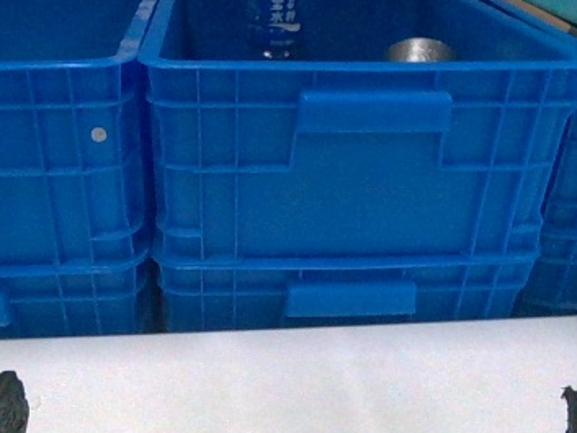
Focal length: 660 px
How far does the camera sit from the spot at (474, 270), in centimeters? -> Its depth is about 54.6 centimeters.
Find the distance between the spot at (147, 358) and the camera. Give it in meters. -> Roughly 0.489 meters from the viewpoint.
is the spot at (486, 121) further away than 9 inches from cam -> Yes.
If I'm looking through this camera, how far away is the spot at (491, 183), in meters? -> Depth: 0.512 meters.
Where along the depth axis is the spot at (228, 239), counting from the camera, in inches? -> The spot at (228, 239) sits about 20.0 inches away.
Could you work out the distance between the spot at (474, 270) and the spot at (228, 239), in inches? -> Best guess: 8.0 inches.
